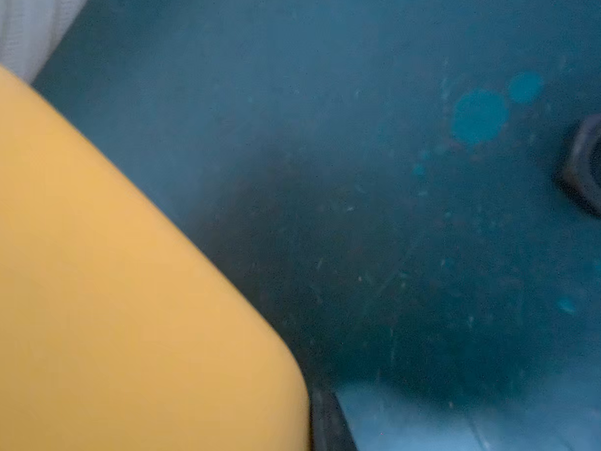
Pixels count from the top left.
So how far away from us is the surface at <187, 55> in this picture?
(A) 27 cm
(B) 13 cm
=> B
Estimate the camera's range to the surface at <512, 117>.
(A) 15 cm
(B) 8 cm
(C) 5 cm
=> B
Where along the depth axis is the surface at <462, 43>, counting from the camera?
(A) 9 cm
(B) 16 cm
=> A
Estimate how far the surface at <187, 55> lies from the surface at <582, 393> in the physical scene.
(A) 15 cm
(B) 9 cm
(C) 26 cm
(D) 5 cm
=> A
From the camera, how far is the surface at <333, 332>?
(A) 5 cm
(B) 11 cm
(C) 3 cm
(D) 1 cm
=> B
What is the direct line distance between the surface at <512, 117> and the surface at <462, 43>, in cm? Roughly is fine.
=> 2 cm
